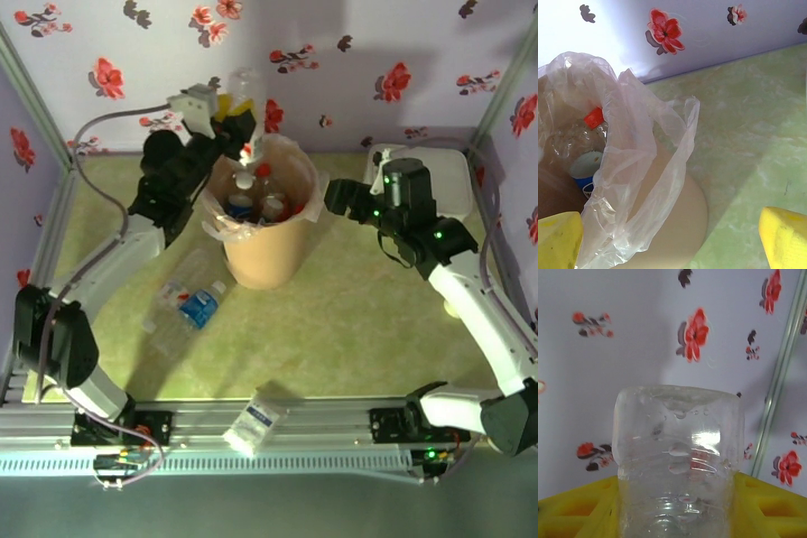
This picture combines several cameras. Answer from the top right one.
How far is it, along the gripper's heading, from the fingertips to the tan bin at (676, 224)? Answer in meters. 0.129 m
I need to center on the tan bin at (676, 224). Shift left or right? Right
